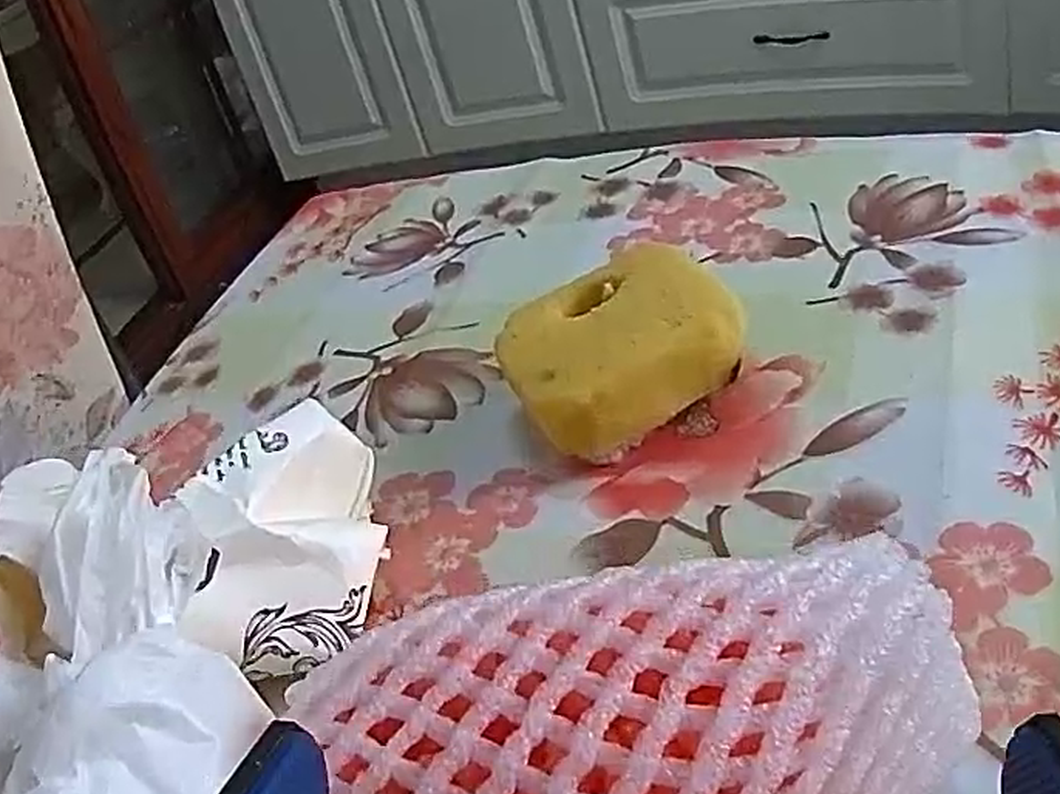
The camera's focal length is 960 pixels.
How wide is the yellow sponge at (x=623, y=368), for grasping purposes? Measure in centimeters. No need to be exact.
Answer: Something like 7 cm.
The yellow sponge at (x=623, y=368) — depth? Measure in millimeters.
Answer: Roughly 262 mm.
